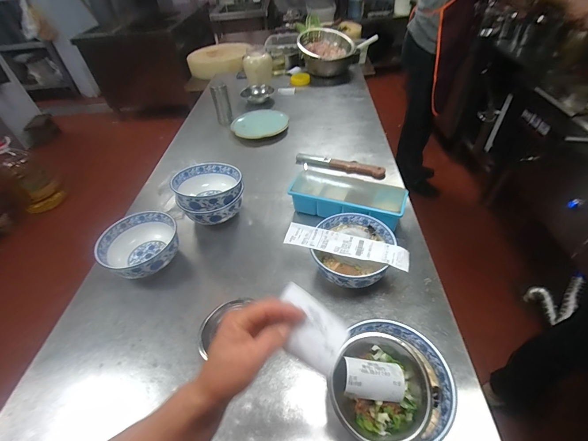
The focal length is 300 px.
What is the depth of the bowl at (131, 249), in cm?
69.6
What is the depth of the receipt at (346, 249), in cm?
60.2
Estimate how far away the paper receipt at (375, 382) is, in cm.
39.8
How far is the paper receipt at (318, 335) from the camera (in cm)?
30.0
